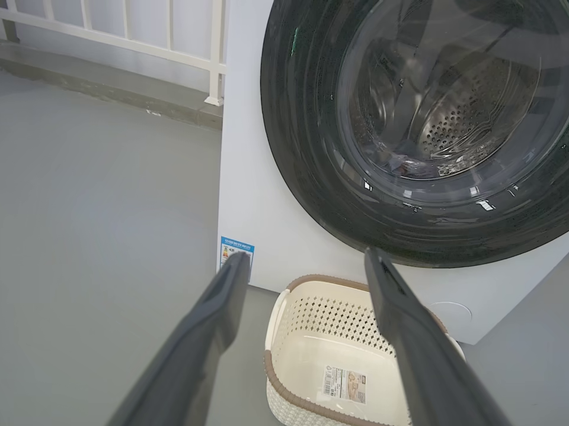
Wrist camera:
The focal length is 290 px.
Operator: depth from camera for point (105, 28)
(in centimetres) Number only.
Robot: 107.4
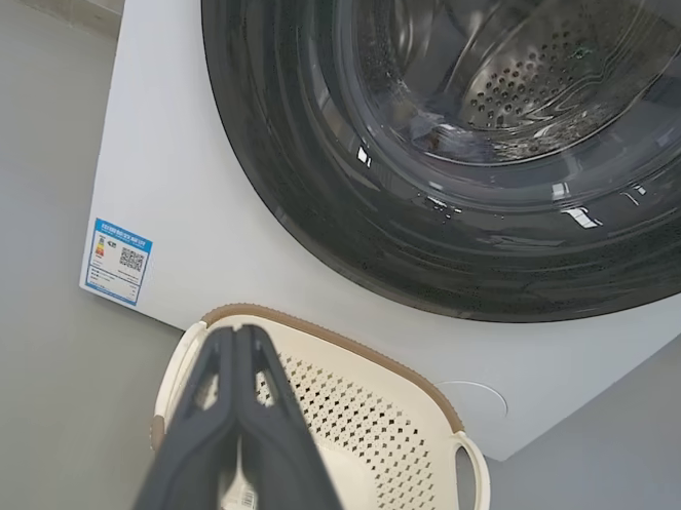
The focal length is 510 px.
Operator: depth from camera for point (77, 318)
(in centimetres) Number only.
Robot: 53.9
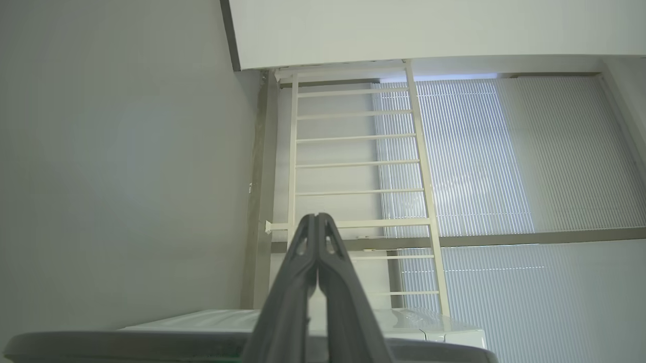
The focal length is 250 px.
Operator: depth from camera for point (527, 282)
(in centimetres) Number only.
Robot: 118.1
